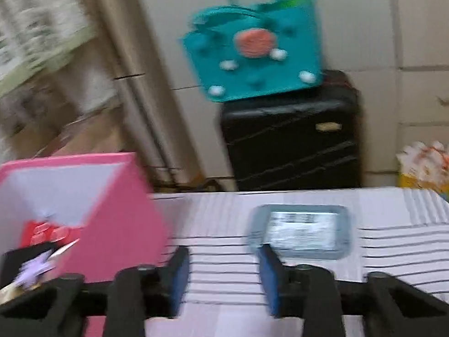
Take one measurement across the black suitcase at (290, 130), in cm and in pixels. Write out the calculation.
Physical size ≈ 34.5 cm
Edges: (221, 133), (359, 128)
Apparent size = √((359 - 221)² + (133 - 128)²) = 138 px
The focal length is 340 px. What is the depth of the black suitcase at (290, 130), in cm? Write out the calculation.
Distance from the camera = focal length · physical size / apparent size = 340 · 34.5 / 138 = 85.0 cm
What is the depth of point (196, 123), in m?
1.151
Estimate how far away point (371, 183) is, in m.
1.108
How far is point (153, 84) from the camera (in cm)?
125.2
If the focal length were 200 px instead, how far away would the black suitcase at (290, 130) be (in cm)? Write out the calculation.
Distance from the camera = focal length · physical size / apparent size = 200 · 34.5 / 138 = 50.0 cm
